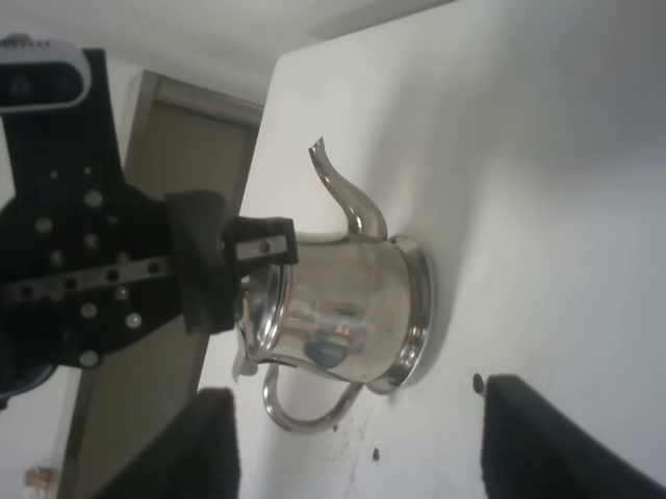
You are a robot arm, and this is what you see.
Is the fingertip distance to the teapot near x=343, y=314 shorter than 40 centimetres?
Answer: yes
